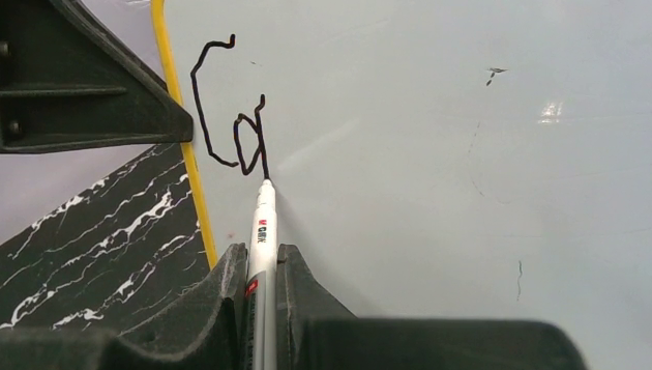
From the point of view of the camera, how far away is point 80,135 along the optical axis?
0.615ft

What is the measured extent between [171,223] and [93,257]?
0.279 feet

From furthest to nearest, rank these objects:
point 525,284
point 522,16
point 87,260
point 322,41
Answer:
1. point 87,260
2. point 525,284
3. point 322,41
4. point 522,16

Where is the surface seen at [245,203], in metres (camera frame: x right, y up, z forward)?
(-0.040, -0.009, 0.222)

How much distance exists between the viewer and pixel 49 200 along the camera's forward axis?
0.503 metres

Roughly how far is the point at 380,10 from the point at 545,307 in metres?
0.144

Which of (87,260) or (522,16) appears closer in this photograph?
(522,16)

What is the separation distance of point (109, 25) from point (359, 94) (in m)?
0.400

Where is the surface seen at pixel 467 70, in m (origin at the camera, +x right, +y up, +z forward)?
(0.050, 0.040, 0.166)

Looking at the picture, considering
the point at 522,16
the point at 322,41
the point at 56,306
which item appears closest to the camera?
the point at 522,16

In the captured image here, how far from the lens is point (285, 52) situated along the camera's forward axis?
0.181 m

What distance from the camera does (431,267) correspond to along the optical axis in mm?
211

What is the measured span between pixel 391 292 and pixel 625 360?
10.2 centimetres

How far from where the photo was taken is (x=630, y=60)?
0.151 meters

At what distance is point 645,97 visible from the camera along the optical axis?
0.506 feet

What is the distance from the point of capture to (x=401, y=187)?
0.640ft

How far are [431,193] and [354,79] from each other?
57 millimetres

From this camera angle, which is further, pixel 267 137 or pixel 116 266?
pixel 116 266

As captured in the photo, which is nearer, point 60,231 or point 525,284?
point 525,284

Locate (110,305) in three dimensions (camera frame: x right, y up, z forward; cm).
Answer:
(-19.9, -11.1, 39.3)

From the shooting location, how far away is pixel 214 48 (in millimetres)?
189

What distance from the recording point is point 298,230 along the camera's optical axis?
0.727 feet

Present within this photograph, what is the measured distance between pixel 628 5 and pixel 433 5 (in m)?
0.057
